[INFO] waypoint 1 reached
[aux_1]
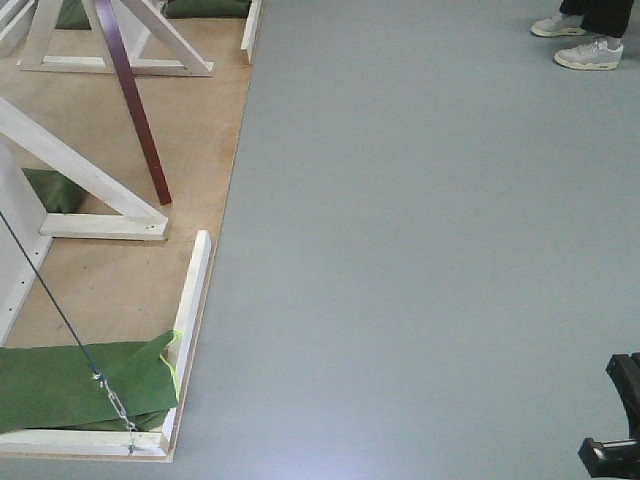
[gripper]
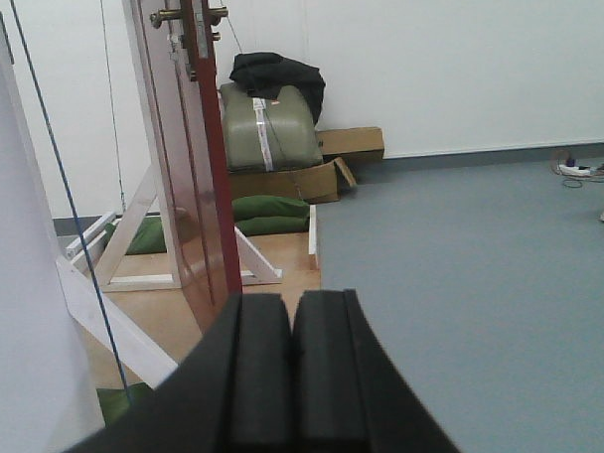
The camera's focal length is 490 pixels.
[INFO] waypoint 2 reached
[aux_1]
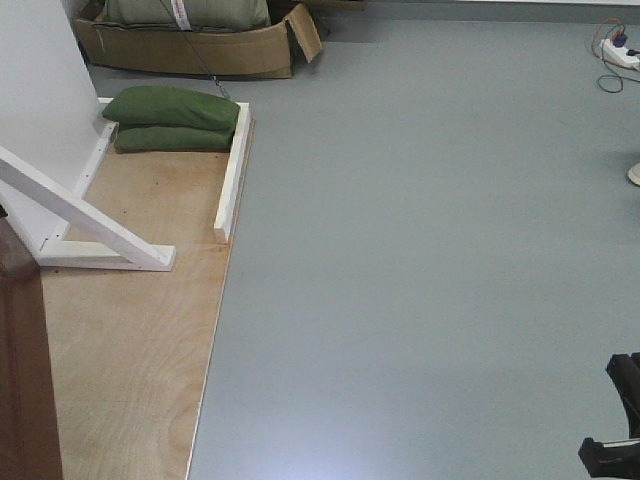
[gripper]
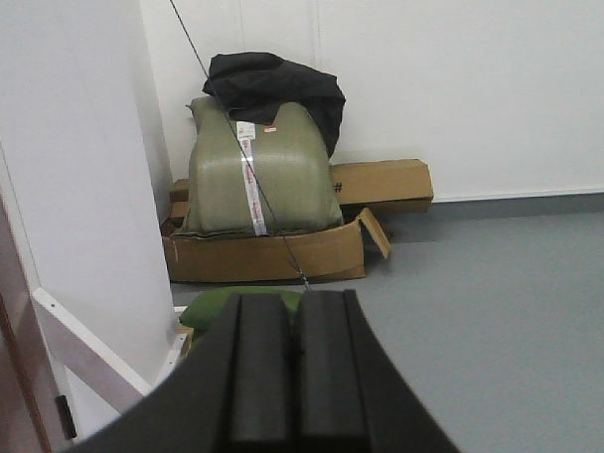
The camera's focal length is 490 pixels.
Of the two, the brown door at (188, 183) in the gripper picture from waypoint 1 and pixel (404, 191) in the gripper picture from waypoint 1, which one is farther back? pixel (404, 191) in the gripper picture from waypoint 1
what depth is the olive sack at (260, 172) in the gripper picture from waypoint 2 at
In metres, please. around 1.87 m
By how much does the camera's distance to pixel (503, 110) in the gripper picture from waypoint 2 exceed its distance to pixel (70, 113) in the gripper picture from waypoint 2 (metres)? around 1.24 m
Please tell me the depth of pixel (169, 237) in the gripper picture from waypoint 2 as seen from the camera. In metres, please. around 1.91 m
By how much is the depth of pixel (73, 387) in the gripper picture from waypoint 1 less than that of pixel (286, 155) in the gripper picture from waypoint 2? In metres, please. 0.78 m
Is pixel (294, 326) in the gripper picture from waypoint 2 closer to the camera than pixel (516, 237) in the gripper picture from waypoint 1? yes
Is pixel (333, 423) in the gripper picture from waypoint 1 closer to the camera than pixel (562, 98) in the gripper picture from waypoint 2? yes
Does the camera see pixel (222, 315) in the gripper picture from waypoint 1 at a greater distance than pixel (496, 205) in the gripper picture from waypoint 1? no
